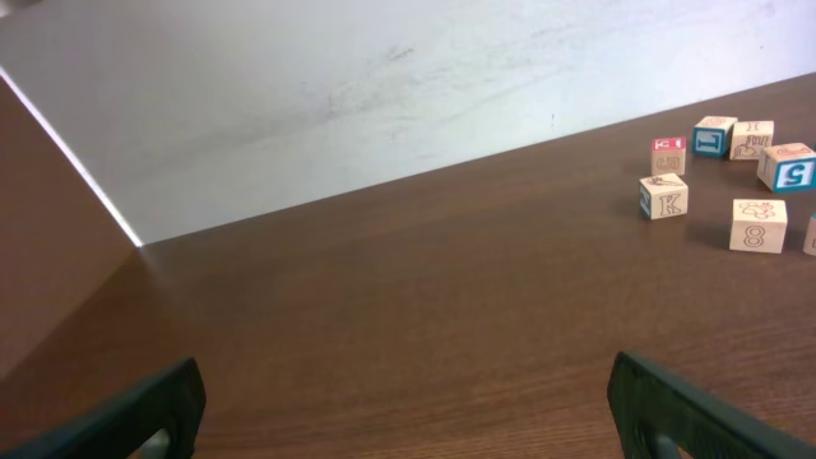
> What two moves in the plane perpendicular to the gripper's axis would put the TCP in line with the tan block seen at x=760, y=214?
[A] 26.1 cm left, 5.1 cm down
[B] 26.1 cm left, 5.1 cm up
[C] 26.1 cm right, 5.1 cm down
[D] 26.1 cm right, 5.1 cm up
[C] 26.1 cm right, 5.1 cm down
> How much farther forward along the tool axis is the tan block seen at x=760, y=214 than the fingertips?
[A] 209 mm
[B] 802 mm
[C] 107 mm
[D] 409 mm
[A] 209 mm
